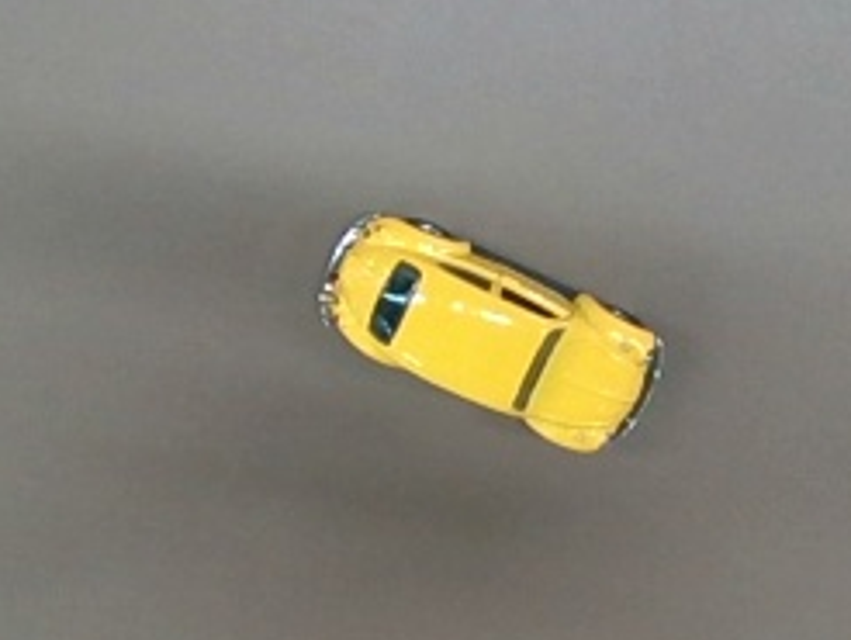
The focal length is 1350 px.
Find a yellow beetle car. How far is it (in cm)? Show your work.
Pixel: (444, 313)
Edge pixels: (333, 258), (644, 402)
Apparent size = √((644 − 333)² + (402 − 258)²) = 343 px
Physical size ≈ 10.7 cm
Distance = focal length × physical size / apparent size = 1350 × 10.7 / 343 = 42.1 cm
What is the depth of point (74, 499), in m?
0.462
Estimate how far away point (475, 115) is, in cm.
43.1
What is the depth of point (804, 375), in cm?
44.4
